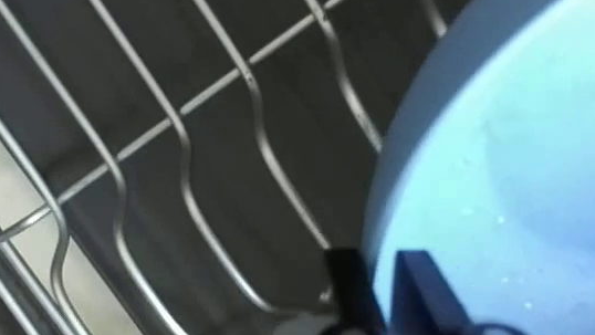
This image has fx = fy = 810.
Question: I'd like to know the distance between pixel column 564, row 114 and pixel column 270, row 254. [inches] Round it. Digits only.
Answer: 5

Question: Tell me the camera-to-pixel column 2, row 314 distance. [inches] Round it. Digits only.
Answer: 11

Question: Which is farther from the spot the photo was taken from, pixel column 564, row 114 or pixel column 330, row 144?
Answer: pixel column 330, row 144

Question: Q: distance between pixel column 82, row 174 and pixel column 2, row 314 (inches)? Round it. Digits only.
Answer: 2

